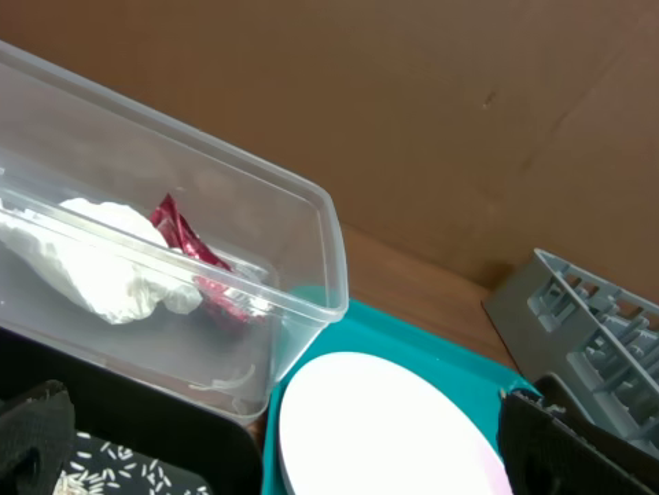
### How far apart sideways are the gripper tips and the red wrapper at (x=227, y=307), and in what direction?
left by 0.033 meters

### What's the along-axis gap between the gripper tips and the red wrapper at (x=227, y=307)?
~0.135 meters

